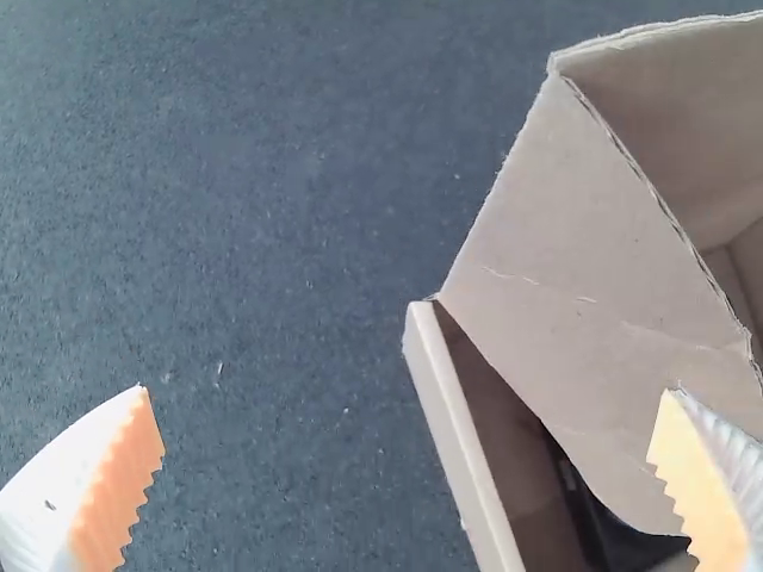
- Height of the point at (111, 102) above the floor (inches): 0
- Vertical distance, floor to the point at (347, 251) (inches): 0
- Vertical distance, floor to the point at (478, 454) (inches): 4
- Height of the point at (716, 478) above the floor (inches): 7
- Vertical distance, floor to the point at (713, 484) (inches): 7
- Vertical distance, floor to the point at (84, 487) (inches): 7
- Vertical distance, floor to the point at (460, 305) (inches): 3
